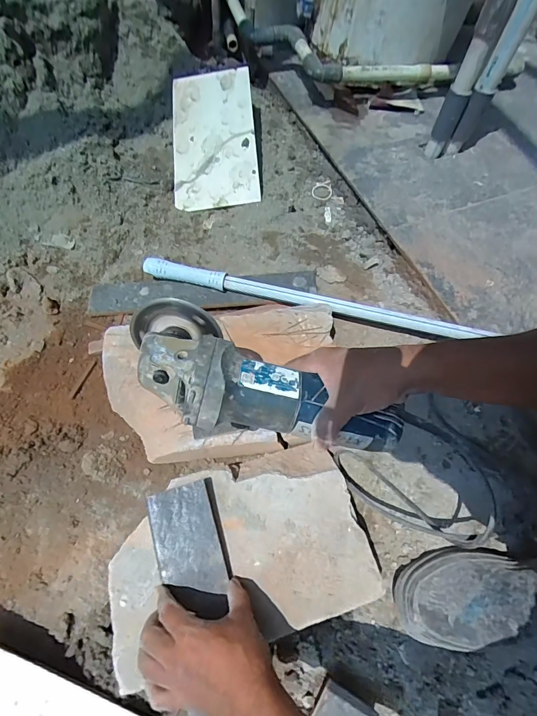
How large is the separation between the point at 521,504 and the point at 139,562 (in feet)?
1.655

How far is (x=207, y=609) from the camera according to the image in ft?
1.372

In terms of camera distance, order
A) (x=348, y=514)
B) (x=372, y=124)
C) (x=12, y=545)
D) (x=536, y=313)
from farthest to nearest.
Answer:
(x=372, y=124) > (x=536, y=313) > (x=12, y=545) > (x=348, y=514)

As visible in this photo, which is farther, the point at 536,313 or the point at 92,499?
the point at 536,313

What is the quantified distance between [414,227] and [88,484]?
699 millimetres

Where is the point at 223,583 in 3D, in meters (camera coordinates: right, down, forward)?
(-0.049, 0.246, 0.426)

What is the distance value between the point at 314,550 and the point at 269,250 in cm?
49.7

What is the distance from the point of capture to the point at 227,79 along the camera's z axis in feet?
2.636

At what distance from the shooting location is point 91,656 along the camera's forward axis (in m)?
0.465

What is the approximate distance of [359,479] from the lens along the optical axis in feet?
1.854

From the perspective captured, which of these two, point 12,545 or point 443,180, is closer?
point 12,545

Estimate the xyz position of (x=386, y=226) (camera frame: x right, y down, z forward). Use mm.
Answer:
(217, -243, 720)

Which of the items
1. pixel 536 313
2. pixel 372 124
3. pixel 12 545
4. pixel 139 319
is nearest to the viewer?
pixel 139 319

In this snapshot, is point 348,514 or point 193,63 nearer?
point 348,514

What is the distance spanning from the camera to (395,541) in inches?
20.82

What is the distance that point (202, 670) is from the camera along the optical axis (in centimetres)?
33.4

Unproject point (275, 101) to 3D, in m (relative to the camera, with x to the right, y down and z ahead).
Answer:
(0.017, -0.616, 0.939)

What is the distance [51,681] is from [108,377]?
35.9 cm

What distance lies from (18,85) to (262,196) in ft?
1.605

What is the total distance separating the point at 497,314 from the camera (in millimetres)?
631

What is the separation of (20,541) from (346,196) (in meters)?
0.815

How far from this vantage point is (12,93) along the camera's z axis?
71.7 cm

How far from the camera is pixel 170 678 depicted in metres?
0.350
